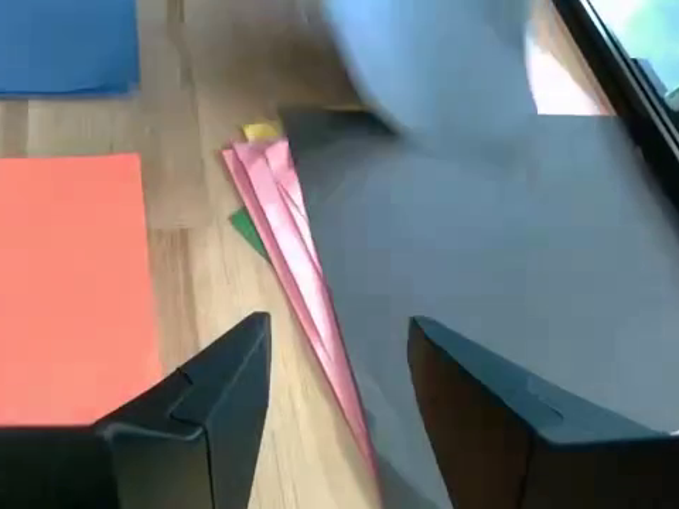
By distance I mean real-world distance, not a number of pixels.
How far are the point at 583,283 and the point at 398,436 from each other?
172 mm

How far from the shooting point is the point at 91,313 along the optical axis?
0.196 metres

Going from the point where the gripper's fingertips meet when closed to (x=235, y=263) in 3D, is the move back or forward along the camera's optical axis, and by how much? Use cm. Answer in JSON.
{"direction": "forward", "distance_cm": 12.3}

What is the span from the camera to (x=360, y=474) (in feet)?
0.697

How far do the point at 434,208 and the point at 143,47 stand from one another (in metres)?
0.206

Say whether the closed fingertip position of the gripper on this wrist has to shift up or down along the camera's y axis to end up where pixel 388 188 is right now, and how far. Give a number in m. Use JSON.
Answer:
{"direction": "up", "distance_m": 0.060}

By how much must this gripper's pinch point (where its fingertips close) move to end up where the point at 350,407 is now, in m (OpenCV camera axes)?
(0.004, 0.056, 0.114)

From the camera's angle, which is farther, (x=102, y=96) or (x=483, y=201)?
(x=483, y=201)

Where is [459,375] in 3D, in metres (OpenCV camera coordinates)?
(0.020, 0.021, 0.080)

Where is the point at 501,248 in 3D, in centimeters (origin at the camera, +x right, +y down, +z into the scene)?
(10.2, -0.4, 30.0)

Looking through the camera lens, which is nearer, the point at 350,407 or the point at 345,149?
the point at 350,407

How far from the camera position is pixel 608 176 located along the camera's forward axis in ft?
1.211

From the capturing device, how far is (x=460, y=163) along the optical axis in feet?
1.048

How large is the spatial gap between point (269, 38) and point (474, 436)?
0.303 metres

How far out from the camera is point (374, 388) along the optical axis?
231mm

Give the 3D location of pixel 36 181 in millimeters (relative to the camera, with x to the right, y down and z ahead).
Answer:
(-149, -36, 211)

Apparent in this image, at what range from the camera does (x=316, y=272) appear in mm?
245

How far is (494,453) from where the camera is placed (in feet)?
0.231

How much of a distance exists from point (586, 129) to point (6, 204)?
0.407 meters

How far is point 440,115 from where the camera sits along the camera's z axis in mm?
329

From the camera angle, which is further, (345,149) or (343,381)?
(345,149)

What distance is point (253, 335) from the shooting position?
0.291 feet

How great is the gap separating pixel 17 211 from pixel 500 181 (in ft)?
0.953

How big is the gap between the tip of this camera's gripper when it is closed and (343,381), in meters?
0.126

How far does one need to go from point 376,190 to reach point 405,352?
0.327 feet
